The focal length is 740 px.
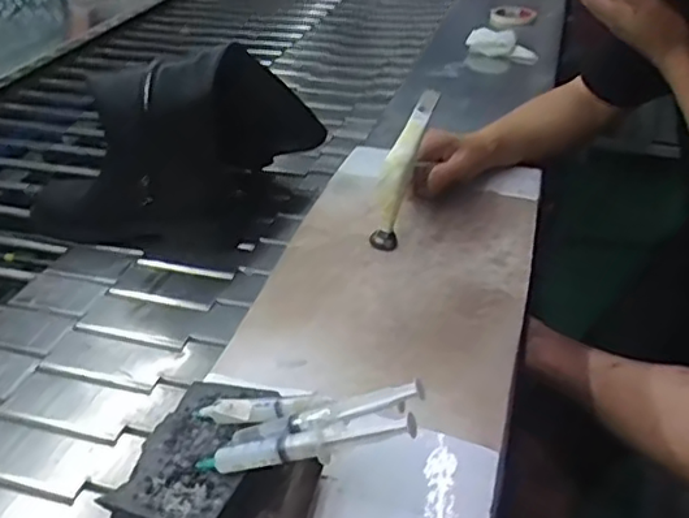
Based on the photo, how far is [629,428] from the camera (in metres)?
0.76

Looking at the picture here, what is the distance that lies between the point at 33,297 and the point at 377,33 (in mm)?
1068

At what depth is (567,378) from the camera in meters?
0.88

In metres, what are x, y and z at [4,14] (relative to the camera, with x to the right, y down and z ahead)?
(-0.833, -0.597, 1.805)

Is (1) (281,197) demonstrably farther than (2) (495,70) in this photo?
No

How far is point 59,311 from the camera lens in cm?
79.0

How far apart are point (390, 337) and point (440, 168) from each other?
0.858 feet

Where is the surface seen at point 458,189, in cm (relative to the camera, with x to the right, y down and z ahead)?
(13.4, -8.2, 87.2)

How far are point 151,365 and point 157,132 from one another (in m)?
0.28

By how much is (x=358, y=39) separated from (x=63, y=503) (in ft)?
4.21

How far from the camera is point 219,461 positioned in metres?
0.50

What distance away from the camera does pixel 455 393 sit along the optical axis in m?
0.61

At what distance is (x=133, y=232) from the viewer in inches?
35.87

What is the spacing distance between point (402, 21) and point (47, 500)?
132.4 cm

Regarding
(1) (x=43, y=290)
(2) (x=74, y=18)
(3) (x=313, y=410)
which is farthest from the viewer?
(2) (x=74, y=18)

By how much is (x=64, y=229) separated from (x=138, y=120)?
0.19 metres

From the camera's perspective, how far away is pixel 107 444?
64.0 centimetres

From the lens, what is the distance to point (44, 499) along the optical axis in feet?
1.95

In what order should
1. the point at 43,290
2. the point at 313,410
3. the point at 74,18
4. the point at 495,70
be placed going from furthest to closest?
the point at 74,18, the point at 495,70, the point at 43,290, the point at 313,410

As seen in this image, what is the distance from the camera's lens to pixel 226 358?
0.65 m

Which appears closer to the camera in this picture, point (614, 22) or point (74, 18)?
point (614, 22)

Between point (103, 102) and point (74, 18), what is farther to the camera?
point (74, 18)

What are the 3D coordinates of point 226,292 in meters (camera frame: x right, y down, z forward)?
(-0.132, 0.037, 0.828)
